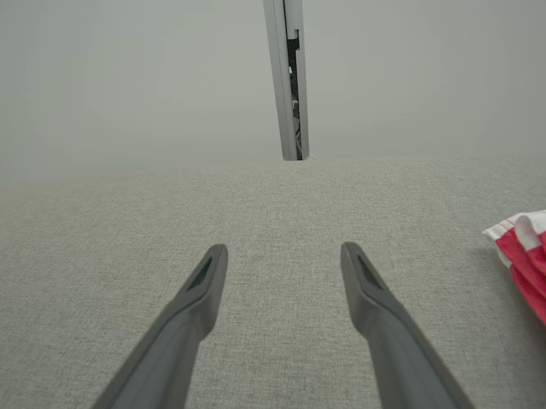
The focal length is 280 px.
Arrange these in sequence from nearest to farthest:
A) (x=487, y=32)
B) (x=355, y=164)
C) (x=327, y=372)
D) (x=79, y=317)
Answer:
(x=327, y=372) < (x=79, y=317) < (x=355, y=164) < (x=487, y=32)

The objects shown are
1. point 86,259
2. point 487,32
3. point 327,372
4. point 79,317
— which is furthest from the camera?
point 487,32

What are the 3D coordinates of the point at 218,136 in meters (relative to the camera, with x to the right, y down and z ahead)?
(-0.133, -0.164, 0.692)

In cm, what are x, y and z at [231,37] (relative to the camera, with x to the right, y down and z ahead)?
(-8.2, -33.0, 58.0)

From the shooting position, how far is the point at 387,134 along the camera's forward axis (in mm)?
644

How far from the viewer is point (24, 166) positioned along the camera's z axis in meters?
0.807

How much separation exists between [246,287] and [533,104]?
0.702m

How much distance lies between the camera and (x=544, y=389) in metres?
0.124

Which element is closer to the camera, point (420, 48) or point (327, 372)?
point (327, 372)

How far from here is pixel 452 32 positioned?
524 millimetres

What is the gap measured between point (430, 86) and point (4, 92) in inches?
38.49

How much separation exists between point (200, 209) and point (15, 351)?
0.179m

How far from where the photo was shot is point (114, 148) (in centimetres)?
74.0

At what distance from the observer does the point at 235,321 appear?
176mm

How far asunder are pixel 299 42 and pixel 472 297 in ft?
1.851

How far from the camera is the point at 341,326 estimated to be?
0.165 meters

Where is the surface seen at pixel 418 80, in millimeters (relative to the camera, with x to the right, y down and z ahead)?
(294, -251, 576)

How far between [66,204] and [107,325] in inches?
9.29

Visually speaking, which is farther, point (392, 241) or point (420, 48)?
point (420, 48)

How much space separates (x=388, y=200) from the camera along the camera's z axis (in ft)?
0.900

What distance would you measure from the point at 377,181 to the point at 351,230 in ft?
0.329

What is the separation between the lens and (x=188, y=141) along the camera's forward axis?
0.706 meters

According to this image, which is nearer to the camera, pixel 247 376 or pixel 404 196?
pixel 247 376
